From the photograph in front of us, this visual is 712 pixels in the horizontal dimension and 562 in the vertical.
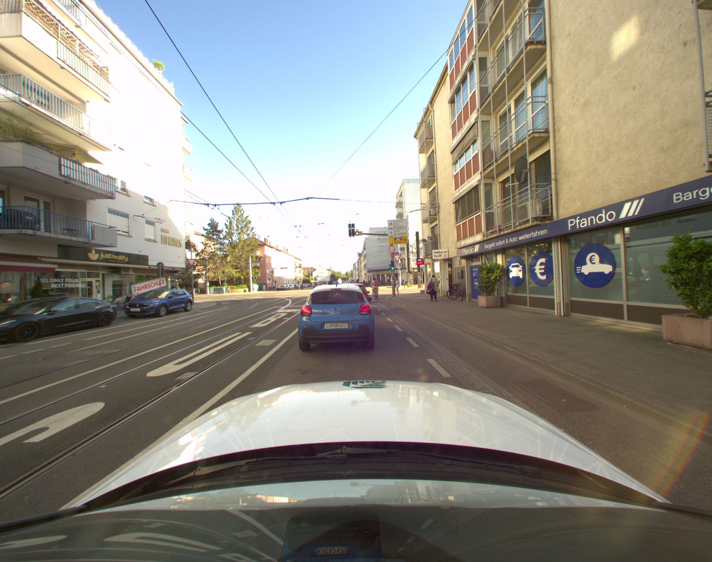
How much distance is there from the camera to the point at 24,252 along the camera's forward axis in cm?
1228

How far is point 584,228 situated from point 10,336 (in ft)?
58.0

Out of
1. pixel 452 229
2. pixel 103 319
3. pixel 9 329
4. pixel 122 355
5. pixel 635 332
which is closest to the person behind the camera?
pixel 635 332

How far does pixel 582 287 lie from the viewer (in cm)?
771

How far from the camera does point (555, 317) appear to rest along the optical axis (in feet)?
26.1

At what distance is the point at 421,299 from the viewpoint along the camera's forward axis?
17367 millimetres

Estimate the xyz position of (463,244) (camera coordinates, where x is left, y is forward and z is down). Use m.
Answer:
(-5.27, 13.66, -1.79)

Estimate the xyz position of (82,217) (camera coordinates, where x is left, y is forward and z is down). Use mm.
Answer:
(15956, 15245, -3521)

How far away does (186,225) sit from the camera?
85.6 ft

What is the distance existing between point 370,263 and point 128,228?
194ft

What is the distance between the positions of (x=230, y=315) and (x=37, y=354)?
22.4 ft

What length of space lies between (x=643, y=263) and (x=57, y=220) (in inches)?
983

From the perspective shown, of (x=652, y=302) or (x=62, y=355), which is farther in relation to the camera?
(x=62, y=355)

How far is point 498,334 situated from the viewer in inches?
256

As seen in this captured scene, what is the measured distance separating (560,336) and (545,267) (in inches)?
162

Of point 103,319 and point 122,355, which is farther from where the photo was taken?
point 103,319

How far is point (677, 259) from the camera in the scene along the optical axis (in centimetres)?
458

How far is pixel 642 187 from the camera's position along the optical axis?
590 centimetres

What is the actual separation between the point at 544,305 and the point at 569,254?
6.41 ft

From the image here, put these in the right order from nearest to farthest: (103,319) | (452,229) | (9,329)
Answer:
(9,329) < (103,319) < (452,229)

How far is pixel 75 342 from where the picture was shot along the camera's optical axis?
820 centimetres

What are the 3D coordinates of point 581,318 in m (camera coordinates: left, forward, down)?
(-6.24, 7.56, 1.10)

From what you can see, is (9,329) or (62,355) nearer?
(62,355)
